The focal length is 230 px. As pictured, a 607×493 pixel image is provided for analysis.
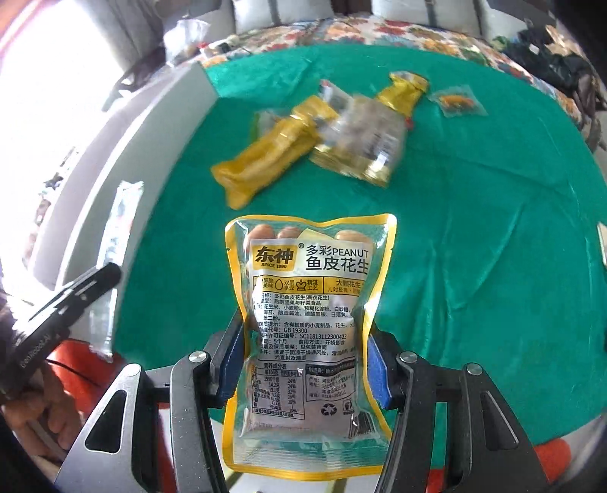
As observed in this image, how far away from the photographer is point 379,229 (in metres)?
0.11

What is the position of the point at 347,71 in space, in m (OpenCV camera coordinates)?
(0.083, -0.318, 0.317)

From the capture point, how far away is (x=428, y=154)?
21.7 centimetres

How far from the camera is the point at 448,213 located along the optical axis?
0.620ft

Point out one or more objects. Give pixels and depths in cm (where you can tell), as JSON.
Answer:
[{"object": "small clear packet", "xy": [456, 101]}, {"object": "yellow-edged peanut packet", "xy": [311, 304], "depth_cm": 9.7}]

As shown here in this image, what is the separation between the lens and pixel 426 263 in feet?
0.59

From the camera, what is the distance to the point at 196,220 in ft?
0.84

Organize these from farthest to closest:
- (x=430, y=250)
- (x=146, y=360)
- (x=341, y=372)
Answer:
(x=146, y=360) > (x=430, y=250) > (x=341, y=372)

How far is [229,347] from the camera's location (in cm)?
8.1

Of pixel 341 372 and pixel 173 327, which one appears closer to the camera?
pixel 341 372

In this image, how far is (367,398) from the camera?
86 millimetres

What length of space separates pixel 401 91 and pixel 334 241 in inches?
11.55

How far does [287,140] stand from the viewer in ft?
0.75

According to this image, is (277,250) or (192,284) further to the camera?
(192,284)

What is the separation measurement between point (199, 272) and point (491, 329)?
11.20 inches

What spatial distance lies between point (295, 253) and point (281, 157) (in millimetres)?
166

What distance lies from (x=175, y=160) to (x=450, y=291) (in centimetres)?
40.3

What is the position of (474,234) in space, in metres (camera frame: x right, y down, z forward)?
(0.163, -0.016, 0.175)
